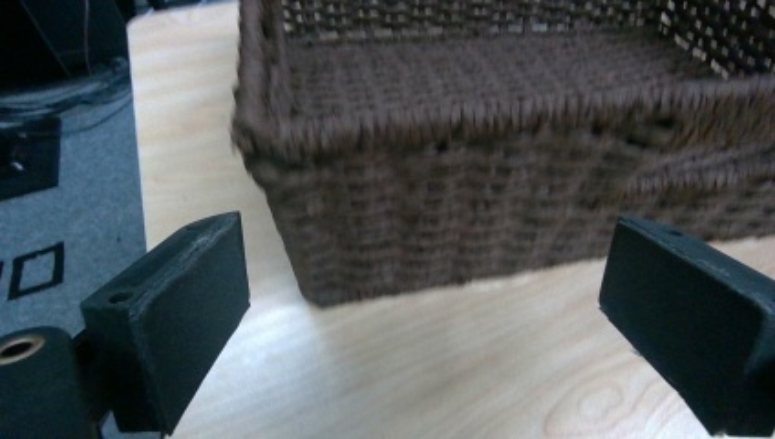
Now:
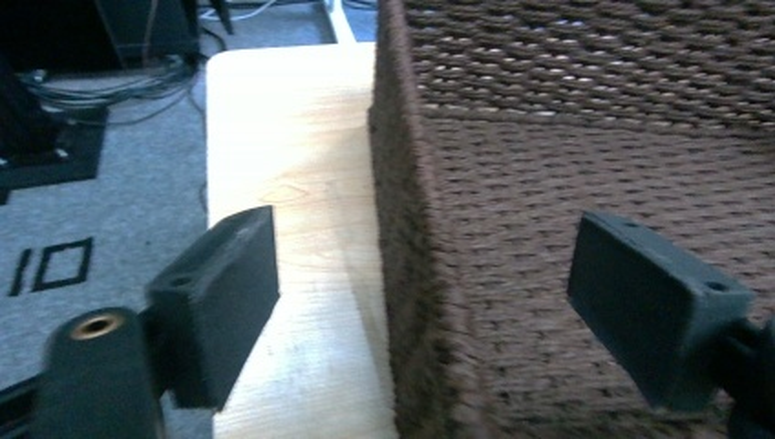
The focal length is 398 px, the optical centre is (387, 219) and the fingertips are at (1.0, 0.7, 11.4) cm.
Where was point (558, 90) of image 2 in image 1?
[440, 5]
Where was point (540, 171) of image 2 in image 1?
[430, 75]
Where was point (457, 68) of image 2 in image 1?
out of view
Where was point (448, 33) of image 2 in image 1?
out of view
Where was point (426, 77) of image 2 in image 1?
[320, 6]
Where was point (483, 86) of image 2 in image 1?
[372, 8]
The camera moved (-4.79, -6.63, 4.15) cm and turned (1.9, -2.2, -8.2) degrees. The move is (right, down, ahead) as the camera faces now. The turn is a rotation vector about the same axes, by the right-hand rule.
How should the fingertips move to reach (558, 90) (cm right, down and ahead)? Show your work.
Same point in image 1: (440, 5)
Lens distortion: small
Corrected for the turn = (440, 5) rotated by (-1.9, 2.2, 8.2) degrees = (483, 31)
Parallax in x = 483 - 558 = -75 px
Pixels from centre = 483 - 387 = 96 px
Depth = (focal length * move right - pixels from centre * move ahead) / parallax = (398 * (-4.79) - 96 * 4.15) / (-75) = (-1906.42 - 398.4) / (-75) = -2304.82 / (-75) = 30.7 cm
Right of the camera = (x - centre x) * depth / focal length = (558 - 387) * 30.7 / 398 = 13.2 cm
Down from the camera = (y - centre y) * depth / focal length = (90 - 219) * 30.7 / 398 = -10.0 cm
From the fingertips = (right, down, depth) - fingertips = (13.2, -10.0, 30.7) - (1.0, 0.7, 11.4) = (12.2, -10.7, 19.3) cm
Would the fingertips close on that exact spot? no
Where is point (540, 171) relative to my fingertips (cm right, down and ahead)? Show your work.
Same point in image 1: (430, 75)
Lens distortion: small
Corrected for the turn = (430, 75) rotated by (-1.9, 2.2, 8.2) degrees = (464, 98)
Parallax in x = 464 - 540 = -76 px
Pixels from centre = 464 - 387 = 77 px
Depth = (focal length * move right - pixels from centre * move ahead) / parallax = (398 * (-4.79) - 77 * 4.15) / (-76) = (-1906.42 - 319.55) / (-76) = -2225.97 / (-76) = 29.3 cm
Right of the camera = (x - centre x) * depth / focal length = (540 - 387) * 29.3 / 398 = 11.3 cm
Down from the camera = (y - centre y) * depth / focal length = (171 - 219) * 29.3 / 398 = -3.5 cm
From the fingertips = (right, down, depth) - fingertips = (11.3, -3.5, 29.3) - (1.0, 0.7, 11.4) = (10.3, -4.2, 17.9) cm
Would the fingertips close on that exact spot? no
